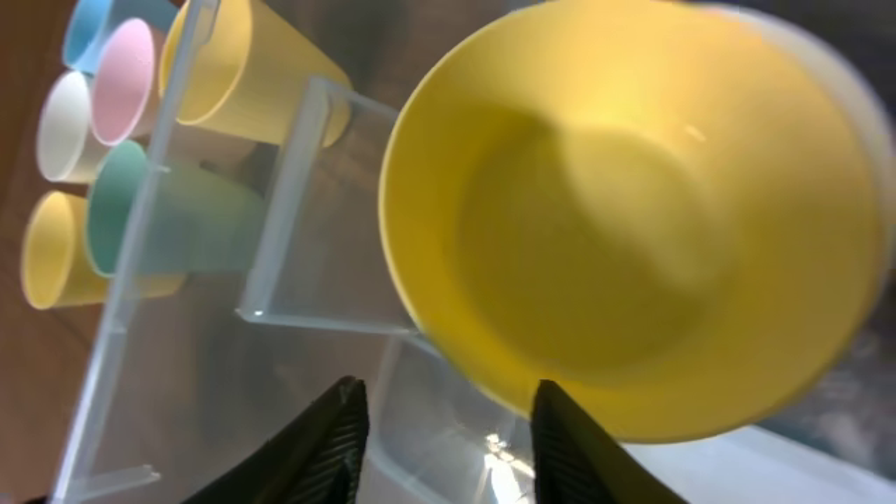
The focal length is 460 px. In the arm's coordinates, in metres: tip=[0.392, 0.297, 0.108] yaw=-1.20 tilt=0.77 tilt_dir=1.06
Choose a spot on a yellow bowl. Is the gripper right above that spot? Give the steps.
Yellow bowl: at (633, 223)
Where the gripper would land: (502, 395)
Gap right in the image ≈ 0.028 m
Gap up in the image ≈ 0.052 m
Image right, in the arm's axes = (cos(yaw), sin(yaw)) = (cos(-1.20), sin(-1.20)) = (0.362, -0.932)
Image up, in the arm's axes = (-sin(yaw), cos(yaw)) = (0.932, 0.362)
Move = gap right × image right + gap up × image up = 0.028 × (0.362, -0.932) + 0.052 × (0.932, 0.362) = (0.059, -0.007) m
New position = tip + move = (0.392, 0.297) + (0.059, -0.007) = (0.451, 0.290) m
Length of the move = √(0.059² + (-0.007)²) = 0.059 m
Lined up (within 0.02 m)? 0.059 ≥ 0.02, so no
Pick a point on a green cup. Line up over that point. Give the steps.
Green cup: at (206, 217)
Where the gripper would land: (502, 395)
Gap right in the image ≈ -0.214 m
Gap up in the image ≈ 0.078 m
Image right, in the arm's axes = (cos(yaw), sin(yaw)) = (cos(-1.20), sin(-1.20)) = (0.362, -0.932)
Image up, in the arm's axes = (-sin(yaw), cos(yaw)) = (0.932, 0.362)
Move = gap right × image right + gap up × image up = -0.214 × (0.362, -0.932) + 0.078 × (0.932, 0.362) = (-0.005, 0.228) m
New position = tip + move = (0.392, 0.297) + (-0.005, 0.228) = (0.387, 0.525) m
Length of the move = √((-0.005)² + 0.228²) = 0.228 m
Lined up before the move (within 0.02 m)? 0.228 ≥ 0.02, so no
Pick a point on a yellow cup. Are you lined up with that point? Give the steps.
Yellow cup: at (256, 62)
Where the gripper would land: (502, 395)
Gap right in the image ≈ -0.138 m
Gap up in the image ≈ 0.144 m
Image right, in the arm's axes = (cos(yaw), sin(yaw)) = (cos(-1.20), sin(-1.20)) = (0.362, -0.932)
Image up, in the arm's axes = (-sin(yaw), cos(yaw)) = (0.932, 0.362)
Move = gap right × image right + gap up × image up = -0.138 × (0.362, -0.932) + 0.144 × (0.932, 0.362) = (0.084, 0.181) m
New position = tip + move = (0.392, 0.297) + (0.084, 0.181) = (0.476, 0.478) m
Length of the move = √(0.084² + 0.181²) = 0.200 m
Lined up (within 0.02 m)? 0.200 ≥ 0.02, so no
